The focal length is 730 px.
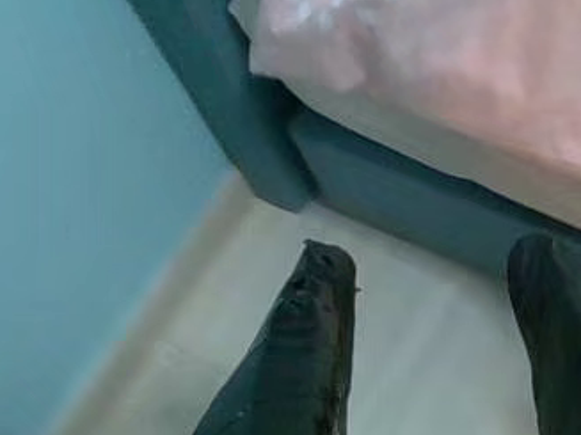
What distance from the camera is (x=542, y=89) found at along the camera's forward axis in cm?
44.3

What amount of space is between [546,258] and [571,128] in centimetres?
38.7

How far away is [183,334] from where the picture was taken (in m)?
0.957

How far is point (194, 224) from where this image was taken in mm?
885

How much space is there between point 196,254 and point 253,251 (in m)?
0.089

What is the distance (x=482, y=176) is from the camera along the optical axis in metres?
0.602

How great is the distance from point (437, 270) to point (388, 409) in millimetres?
176

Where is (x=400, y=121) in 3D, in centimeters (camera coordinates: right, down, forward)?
(9.1, -7.8, 58.6)

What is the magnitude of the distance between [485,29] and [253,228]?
1.884ft

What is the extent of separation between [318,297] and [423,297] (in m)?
0.807

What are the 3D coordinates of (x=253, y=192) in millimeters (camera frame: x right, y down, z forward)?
(-46, -32, 956)

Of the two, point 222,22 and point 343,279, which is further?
point 222,22

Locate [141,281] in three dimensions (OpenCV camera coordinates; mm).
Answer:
(-169, 74, 865)

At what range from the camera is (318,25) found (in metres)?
0.524

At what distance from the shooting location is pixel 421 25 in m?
0.478

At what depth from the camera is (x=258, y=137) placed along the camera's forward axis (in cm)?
81.8

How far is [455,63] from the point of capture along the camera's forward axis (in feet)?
1.566

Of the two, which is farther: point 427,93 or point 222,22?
point 222,22

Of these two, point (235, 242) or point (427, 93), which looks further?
point (235, 242)

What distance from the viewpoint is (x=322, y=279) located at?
0.094 metres

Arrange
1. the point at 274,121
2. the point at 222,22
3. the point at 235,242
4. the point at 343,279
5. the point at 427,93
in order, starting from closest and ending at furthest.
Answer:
the point at 343,279
the point at 427,93
the point at 222,22
the point at 274,121
the point at 235,242

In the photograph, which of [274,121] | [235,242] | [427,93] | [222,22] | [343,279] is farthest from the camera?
[235,242]
